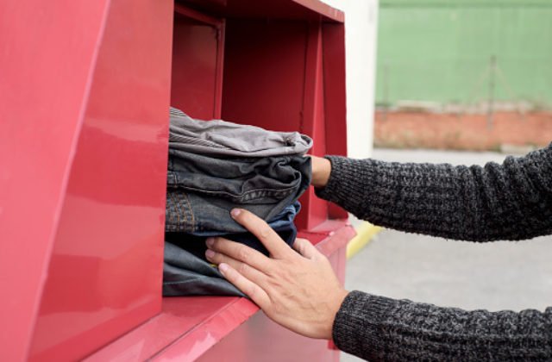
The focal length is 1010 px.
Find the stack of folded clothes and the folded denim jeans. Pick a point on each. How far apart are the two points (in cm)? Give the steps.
Stack of folded clothes: at (222, 189), depth ≈ 126.0 cm
Folded denim jeans: at (229, 190), depth ≈ 126.3 cm
Offset in the image plane ≈ 1.0 cm
Depth offset = 126.3 − 126.0 = 0.3 cm
Straight-line distance = √(offset in the image plane² + depth offset²) = √(1.0² + 0.3²) = 1.0 cm
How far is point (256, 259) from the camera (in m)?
1.287
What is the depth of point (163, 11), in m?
1.126
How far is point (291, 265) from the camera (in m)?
1.309
